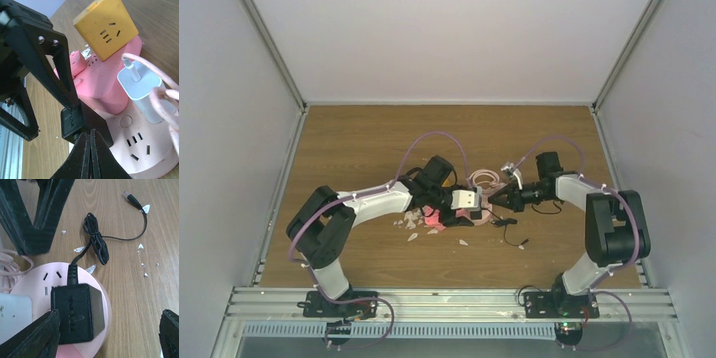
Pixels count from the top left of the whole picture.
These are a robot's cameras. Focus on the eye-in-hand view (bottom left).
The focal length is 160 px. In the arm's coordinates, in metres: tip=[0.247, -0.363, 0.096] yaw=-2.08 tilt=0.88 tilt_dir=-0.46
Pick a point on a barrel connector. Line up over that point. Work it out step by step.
Barrel connector: pixel (133, 200)
Where the gripper would land: (114, 328)
Error right in the picture ≈ 0.033 m
Error up in the picture ≈ 0.168 m
Picture right, in the arm's axes = (cos(yaw), sin(yaw)) = (cos(-2.08), sin(-2.08)) = (-0.487, -0.873)
Picture up, in the arm's axes = (-sin(yaw), cos(yaw)) = (0.873, -0.487)
Move = error right * picture right + error up * picture up = 0.033 * (-0.487, -0.873) + 0.168 * (0.873, -0.487) = (0.131, -0.111) m
Goal = tip + move = (0.247, -0.363) + (0.131, -0.111) = (0.378, -0.474) m
Distance to move = sqrt(0.131^2 + (-0.111)^2) = 0.172 m
Lined up before moving (within 0.02 m)? 0.172 >= 0.02, so no
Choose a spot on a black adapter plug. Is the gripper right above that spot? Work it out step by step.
Black adapter plug: pixel (75, 312)
Where the gripper would land: (114, 328)
Error right in the picture ≈ -0.020 m
Error up in the picture ≈ 0.005 m
Picture right, in the arm's axes = (cos(yaw), sin(yaw)) = (cos(-2.08), sin(-2.08)) = (-0.487, -0.873)
Picture up, in the arm's axes = (-sin(yaw), cos(yaw)) = (0.873, -0.487)
Move = error right * picture right + error up * picture up = -0.020 * (-0.487, -0.873) + 0.005 * (0.873, -0.487) = (0.014, 0.015) m
Goal = tip + move = (0.247, -0.363) + (0.014, 0.015) = (0.261, -0.348) m
Distance to move = sqrt(0.014^2 + 0.015^2) = 0.021 m
Lined up (within 0.02 m)? 0.021 >= 0.02, so no
